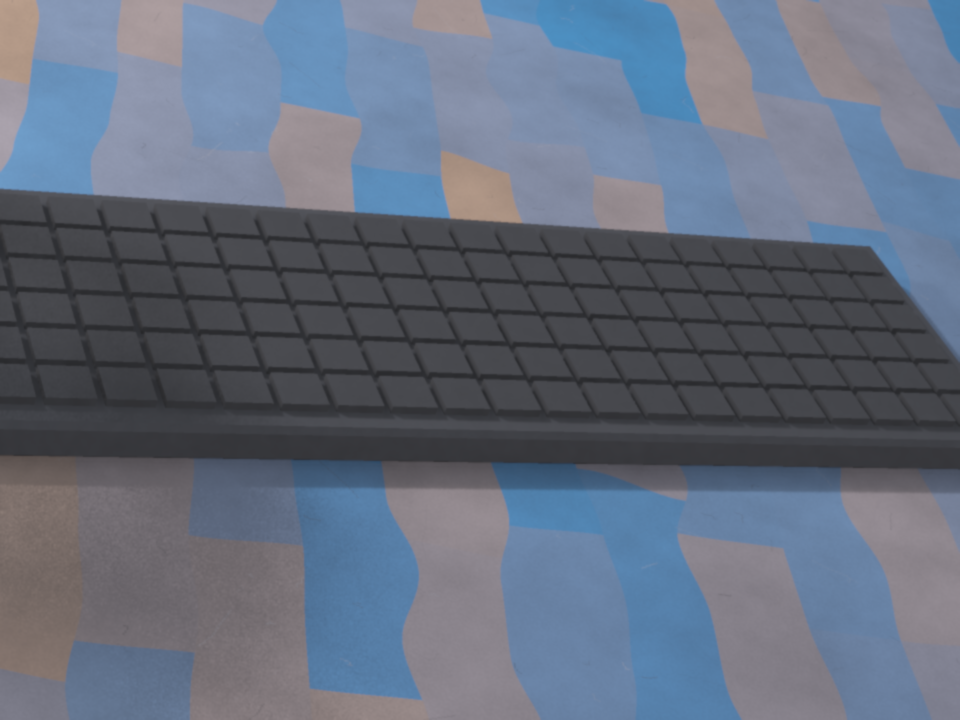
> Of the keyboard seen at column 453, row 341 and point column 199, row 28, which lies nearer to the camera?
Looks like the keyboard seen at column 453, row 341.
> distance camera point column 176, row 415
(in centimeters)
Around 66.6 centimetres.
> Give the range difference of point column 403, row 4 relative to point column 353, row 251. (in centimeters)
Roughly 21.4 centimetres farther from the camera.
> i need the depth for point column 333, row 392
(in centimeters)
I'd estimate 69.5 centimetres.
